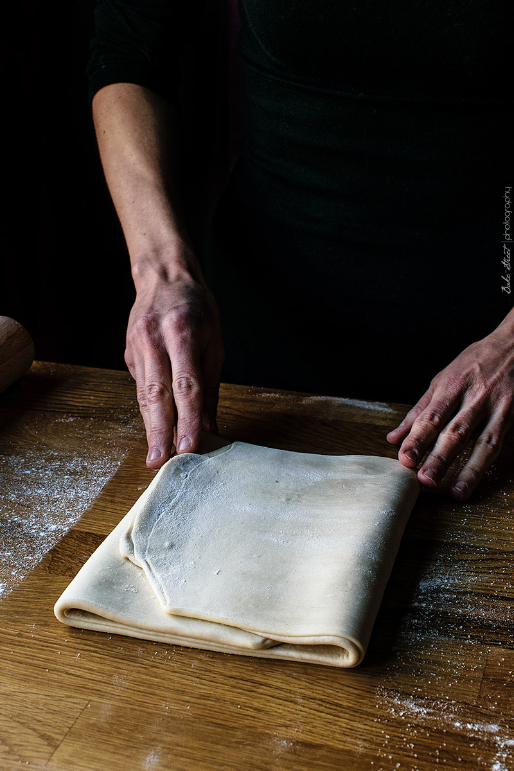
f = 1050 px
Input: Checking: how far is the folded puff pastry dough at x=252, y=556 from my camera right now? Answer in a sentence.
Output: Relative to the camera, the folded puff pastry dough at x=252, y=556 sits at a depth of 0.722 meters.
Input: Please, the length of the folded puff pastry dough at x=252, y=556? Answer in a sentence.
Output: The real-world length of the folded puff pastry dough at x=252, y=556 comes to approximately 0.240 meters.
